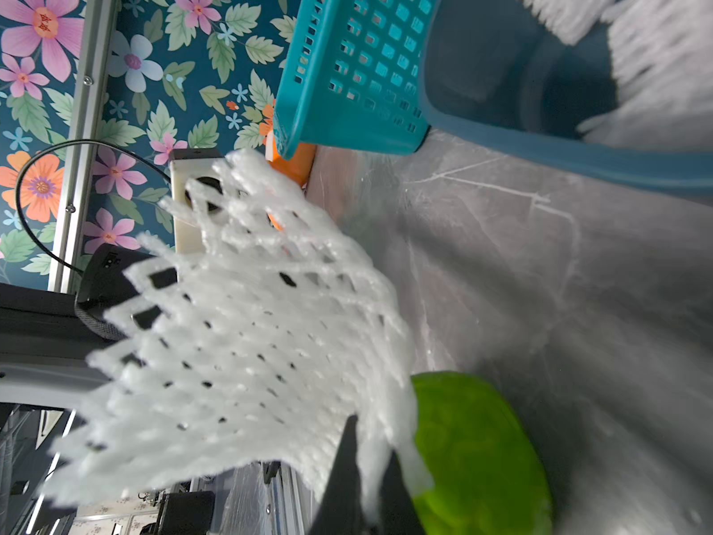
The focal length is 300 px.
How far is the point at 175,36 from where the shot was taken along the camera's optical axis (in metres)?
0.543

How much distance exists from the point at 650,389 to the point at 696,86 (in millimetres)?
85

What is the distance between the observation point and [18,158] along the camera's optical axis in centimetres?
52.3

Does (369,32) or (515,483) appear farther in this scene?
(369,32)

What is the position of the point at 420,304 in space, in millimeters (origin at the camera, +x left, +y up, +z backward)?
(-45, -24, -209)

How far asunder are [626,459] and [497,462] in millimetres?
41

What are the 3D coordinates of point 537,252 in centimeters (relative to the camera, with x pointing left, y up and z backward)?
(-8.5, 0.7, -14.0)

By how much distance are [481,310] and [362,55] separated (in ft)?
0.536

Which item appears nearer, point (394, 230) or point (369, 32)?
point (369, 32)

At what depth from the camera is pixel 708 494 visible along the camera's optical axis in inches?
3.26

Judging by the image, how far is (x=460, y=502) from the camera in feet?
0.307

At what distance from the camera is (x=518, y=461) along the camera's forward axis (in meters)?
0.106

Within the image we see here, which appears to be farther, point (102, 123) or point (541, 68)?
point (102, 123)

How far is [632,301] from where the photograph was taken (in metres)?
0.105

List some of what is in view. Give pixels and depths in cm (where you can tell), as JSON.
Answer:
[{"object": "net", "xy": [249, 351]}, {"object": "fruit", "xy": [476, 454], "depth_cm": 10.2}]

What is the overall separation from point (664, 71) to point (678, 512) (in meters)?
0.122

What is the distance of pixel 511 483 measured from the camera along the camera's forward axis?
101 millimetres

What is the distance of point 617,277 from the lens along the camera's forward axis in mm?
110
